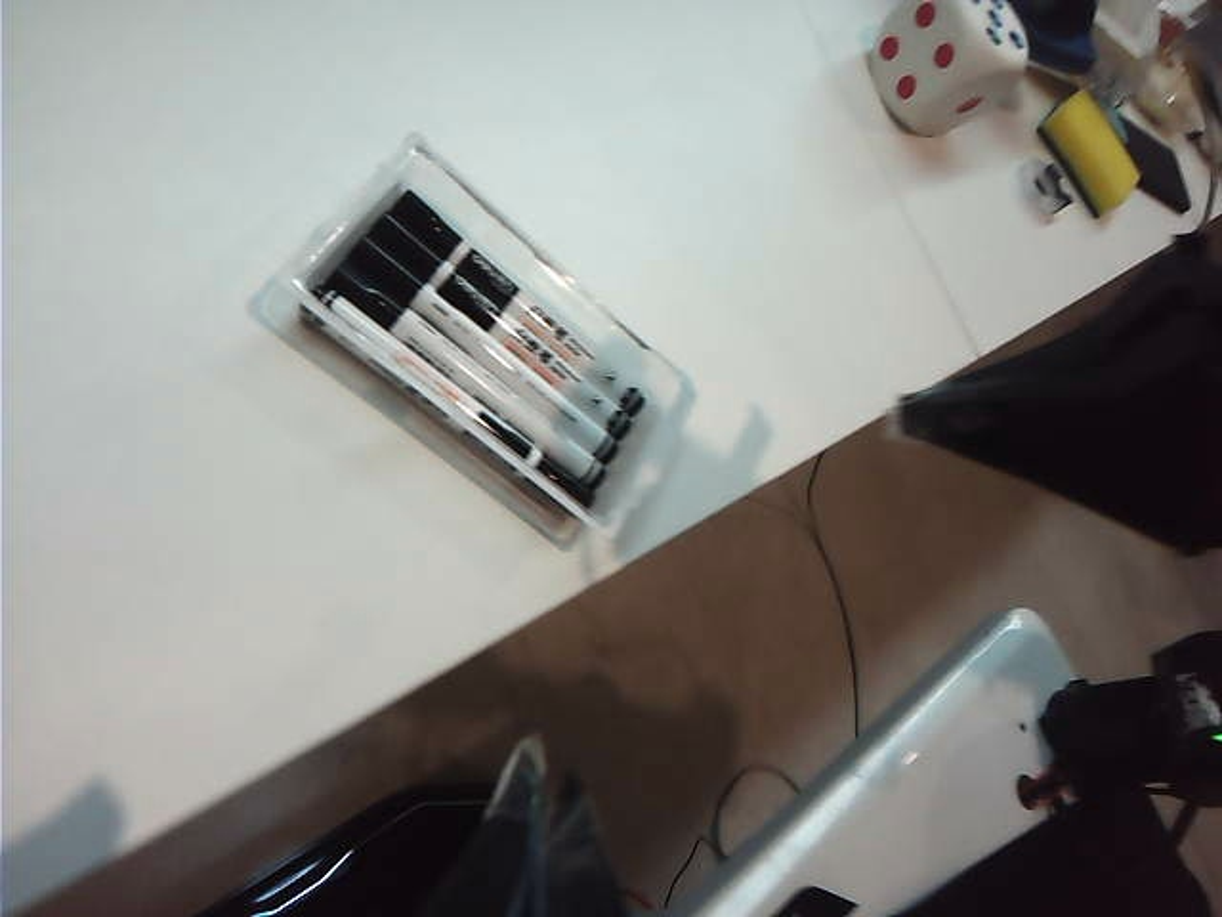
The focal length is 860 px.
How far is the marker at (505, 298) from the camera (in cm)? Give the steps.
True span ≈ 14.0 cm
Endpoints: (396, 203), (635, 411)
Apparent span = √((635 − 396)² + (411 − 203)²) = 317 px
Distance = focal length × true span / apparent span = 860 × 14.0 / 317 = 38.0 cm
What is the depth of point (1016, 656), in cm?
54.9
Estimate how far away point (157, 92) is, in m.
0.344
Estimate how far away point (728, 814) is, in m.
1.286
